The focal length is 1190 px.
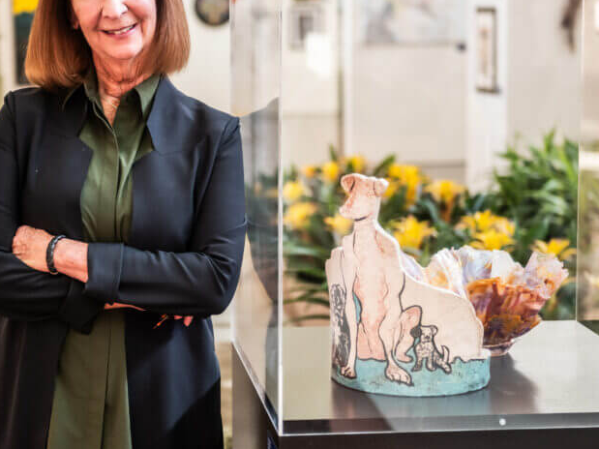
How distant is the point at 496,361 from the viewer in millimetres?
2300

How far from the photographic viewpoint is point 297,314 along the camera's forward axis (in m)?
3.54

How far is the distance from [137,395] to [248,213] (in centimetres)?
46

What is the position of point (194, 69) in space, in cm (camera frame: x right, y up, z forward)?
(-99, 147, 1126)

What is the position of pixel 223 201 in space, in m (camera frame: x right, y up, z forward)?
(-0.13, 0.04, 1.98)

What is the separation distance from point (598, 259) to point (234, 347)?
0.85m

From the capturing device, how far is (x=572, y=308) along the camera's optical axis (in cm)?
304

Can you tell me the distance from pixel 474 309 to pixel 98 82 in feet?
2.59

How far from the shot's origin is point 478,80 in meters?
9.40

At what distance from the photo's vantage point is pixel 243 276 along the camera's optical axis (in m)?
2.31

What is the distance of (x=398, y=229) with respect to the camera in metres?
4.71

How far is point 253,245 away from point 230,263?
33cm

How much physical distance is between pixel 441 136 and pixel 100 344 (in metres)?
8.00

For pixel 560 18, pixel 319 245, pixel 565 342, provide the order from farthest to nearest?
pixel 560 18 → pixel 319 245 → pixel 565 342

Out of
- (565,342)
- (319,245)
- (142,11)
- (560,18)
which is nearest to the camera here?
(142,11)

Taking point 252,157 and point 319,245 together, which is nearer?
point 252,157

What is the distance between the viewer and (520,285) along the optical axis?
2282mm

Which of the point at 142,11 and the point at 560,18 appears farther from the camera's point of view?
the point at 560,18

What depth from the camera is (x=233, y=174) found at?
78.8 inches

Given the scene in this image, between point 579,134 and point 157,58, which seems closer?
point 157,58

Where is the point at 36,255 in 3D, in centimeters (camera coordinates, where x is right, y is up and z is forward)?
(-43, -5, 193)

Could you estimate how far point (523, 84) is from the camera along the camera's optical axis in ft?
28.4

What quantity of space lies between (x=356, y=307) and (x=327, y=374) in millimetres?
151
